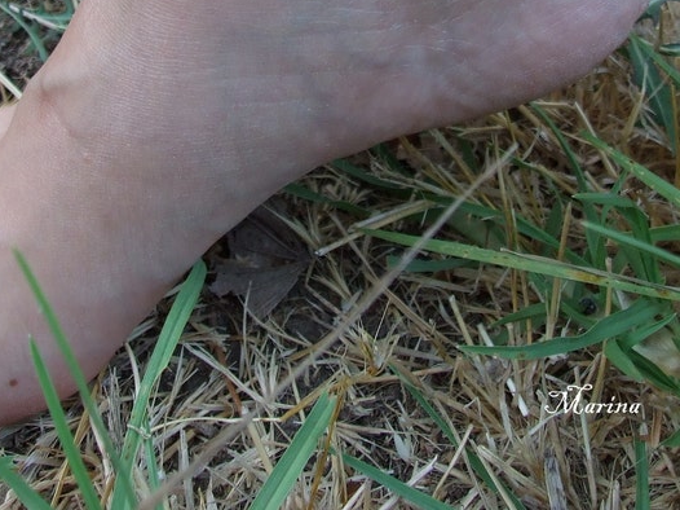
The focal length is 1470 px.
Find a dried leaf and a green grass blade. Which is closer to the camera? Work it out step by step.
Dried leaf: at (261, 262), depth ≈ 34.3 cm
Green grass blade: at (581, 339), depth ≈ 29.1 cm
Compare the depths: 29.1 < 34.3
Answer: green grass blade
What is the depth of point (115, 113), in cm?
30.3
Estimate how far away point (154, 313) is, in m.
0.338
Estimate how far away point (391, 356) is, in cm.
32.1
